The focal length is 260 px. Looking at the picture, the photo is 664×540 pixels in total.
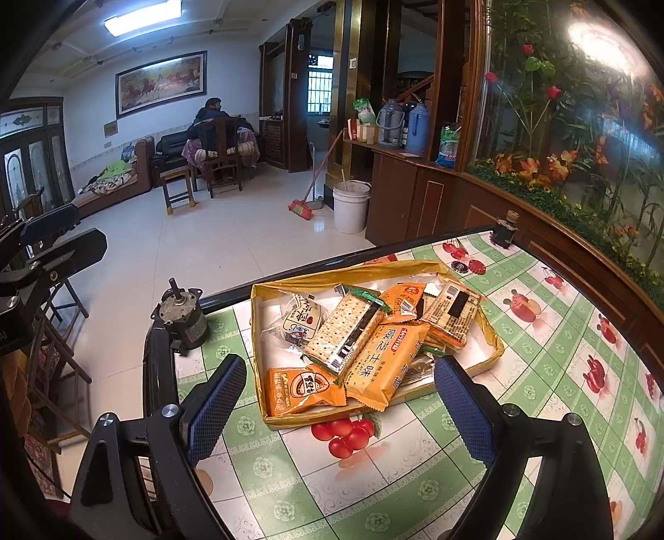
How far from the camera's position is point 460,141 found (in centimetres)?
117.1

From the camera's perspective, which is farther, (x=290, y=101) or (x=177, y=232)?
(x=290, y=101)

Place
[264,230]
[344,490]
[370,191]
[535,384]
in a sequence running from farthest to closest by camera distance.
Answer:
[264,230]
[370,191]
[535,384]
[344,490]

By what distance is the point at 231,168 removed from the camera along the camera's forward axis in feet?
9.560

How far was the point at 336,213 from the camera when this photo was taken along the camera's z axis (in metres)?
2.044

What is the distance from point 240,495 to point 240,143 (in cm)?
339.6

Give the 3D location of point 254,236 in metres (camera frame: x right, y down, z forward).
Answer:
(-0.700, -0.412, 2.014)

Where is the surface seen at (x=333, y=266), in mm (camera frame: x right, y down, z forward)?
(-9, -33, 431)

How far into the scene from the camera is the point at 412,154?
1.452m

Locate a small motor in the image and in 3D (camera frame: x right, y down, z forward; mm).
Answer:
(183, 317), at (-182, 37, 259)

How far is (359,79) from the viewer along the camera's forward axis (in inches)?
60.88

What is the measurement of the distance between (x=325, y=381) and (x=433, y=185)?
1444mm

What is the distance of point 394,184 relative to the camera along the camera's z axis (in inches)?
60.96

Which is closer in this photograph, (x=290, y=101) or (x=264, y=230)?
(x=264, y=230)

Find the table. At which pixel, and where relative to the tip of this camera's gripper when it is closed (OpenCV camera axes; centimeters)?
(415,477), offset (7.3, 14.8, 5.8)

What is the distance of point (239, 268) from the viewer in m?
1.665

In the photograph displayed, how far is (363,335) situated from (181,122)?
17.656 feet

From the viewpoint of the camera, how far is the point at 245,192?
2.853m

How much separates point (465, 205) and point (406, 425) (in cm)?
140.4
